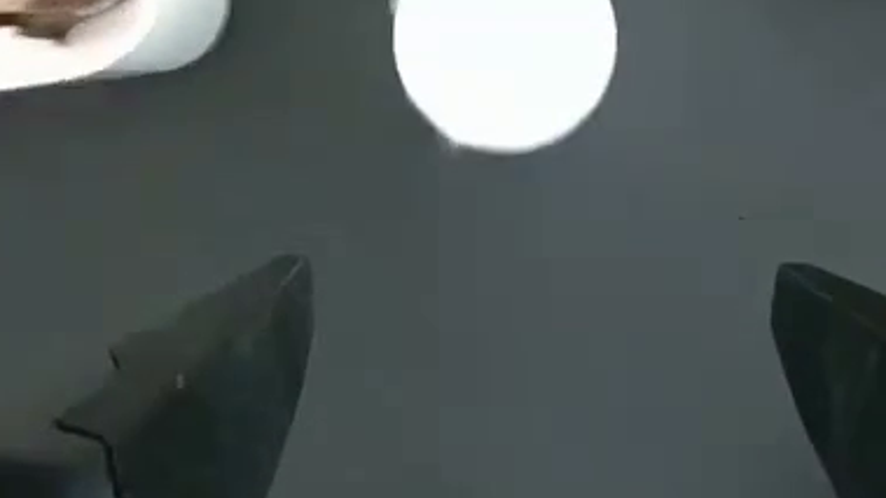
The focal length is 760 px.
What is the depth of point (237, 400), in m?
0.079
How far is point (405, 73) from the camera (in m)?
0.148
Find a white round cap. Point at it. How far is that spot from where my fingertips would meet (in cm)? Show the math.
Where the fingertips would meet: pixel (553, 287), depth: about 10.9 cm
White round cap: pixel (506, 24), depth: about 14.7 cm
Forward = object depth - fingertip depth = 14.7 - 10.9 = 3.8 cm
Right of the fingertips: about -0.6 cm
Down from the fingertips: about -4.4 cm
Straight-line distance = sqrt(forward^2 + right^2 + down^2) = sqrt(3.8^2 + (-0.6)^2 + (-4.4)^2) = 5.8 cm
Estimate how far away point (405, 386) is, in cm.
26.4
